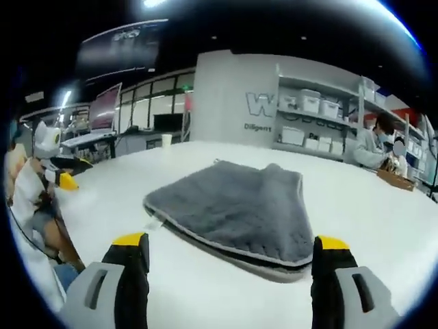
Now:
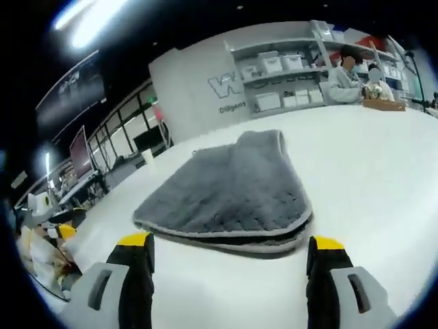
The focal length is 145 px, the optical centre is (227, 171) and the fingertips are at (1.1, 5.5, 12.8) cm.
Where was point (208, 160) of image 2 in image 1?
[231, 176]
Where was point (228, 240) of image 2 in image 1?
[249, 260]
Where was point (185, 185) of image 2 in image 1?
[207, 191]
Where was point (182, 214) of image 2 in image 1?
[204, 220]
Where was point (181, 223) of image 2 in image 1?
[203, 229]
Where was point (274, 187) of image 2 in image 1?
[291, 226]
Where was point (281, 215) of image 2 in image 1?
[294, 251]
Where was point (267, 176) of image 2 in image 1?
[287, 214]
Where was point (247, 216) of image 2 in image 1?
[270, 245]
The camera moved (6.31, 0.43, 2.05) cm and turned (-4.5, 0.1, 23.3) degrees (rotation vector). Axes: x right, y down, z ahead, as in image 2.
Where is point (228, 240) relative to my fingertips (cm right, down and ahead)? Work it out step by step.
In image 1: (249, 260)
Lens distortion: too large to triangulate
Estimated depth ≈ 14.2 cm
Right of the camera ≈ 0.2 cm
Down from the camera ≈ 7.4 cm
From the fingertips = (right, down, depth) − fingertips = (0.2, 7.4, 14.2) − (1.1, 5.5, 12.8) = (-0.9, 1.9, 1.4) cm
Would closing now pinch that exact spot? no
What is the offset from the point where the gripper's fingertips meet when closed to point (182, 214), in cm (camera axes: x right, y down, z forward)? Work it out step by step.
In image 1: (204, 220)
Lens distortion: too large to triangulate
Estimated depth ≈ 20.2 cm
Right of the camera ≈ -6.6 cm
Down from the camera ≈ 6.4 cm
From the fingertips = (right, down, depth) − fingertips = (-6.6, 6.4, 20.2) − (1.1, 5.5, 12.8) = (-7.7, 0.9, 7.4) cm
Would closing now pinch that exact spot? no
